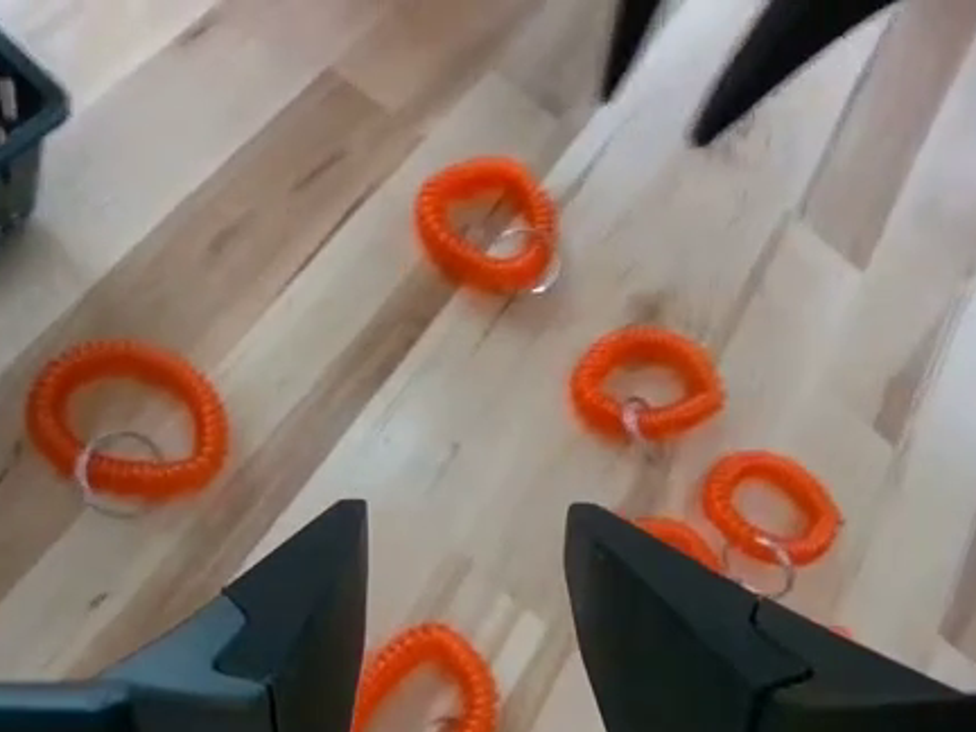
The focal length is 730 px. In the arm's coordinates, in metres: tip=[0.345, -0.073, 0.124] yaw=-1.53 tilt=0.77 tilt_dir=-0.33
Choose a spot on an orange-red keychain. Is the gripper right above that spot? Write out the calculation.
Orange-red keychain: at (421, 706)
Where the gripper would land: (315, 614)
Error right in the picture ≈ 0.032 m
Error up in the picture ≈ -0.025 m
Picture right, in the arm's axes = (cos(yaw), sin(yaw)) = (cos(-1.53), sin(-1.53)) = (0.041, -0.999)
Picture up, in the arm's axes = (-sin(yaw), cos(yaw)) = (0.999, 0.041)
Move = error right · picture right + error up · picture up = 0.032 · (0.041, -0.999) + (-0.025) · (0.999, 0.041) = (-0.024, -0.033) m
New position = tip + move = (0.345, -0.073) + (-0.024, -0.033) = (0.321, -0.106) m
Distance to move = √((-0.024)² + (-0.033)²) = 0.041 m
Lined up (within 0.02 m)? 0.041 ≥ 0.02, so no
